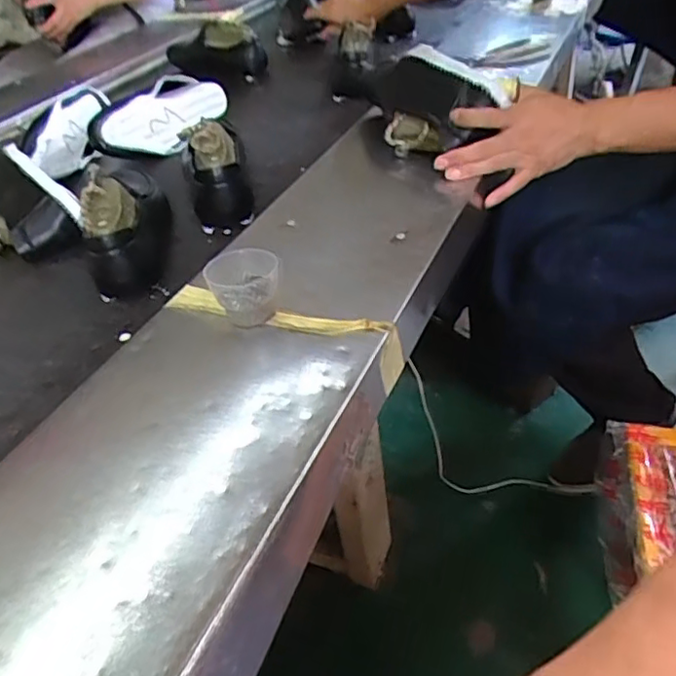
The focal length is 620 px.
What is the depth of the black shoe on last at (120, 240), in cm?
73.0
